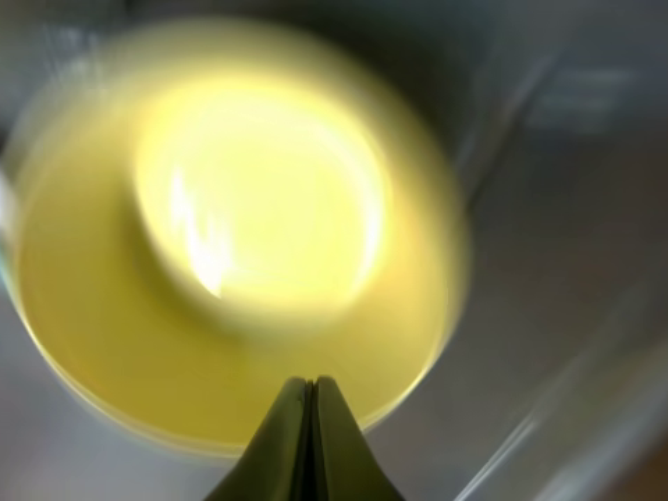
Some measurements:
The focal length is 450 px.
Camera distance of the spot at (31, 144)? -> approx. 0.162 m
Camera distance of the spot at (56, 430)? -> approx. 0.221 m
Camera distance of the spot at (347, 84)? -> approx. 0.158 m
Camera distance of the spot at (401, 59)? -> approx. 0.158 m
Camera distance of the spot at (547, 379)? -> approx. 0.219 m
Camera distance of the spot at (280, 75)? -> approx. 0.150 m
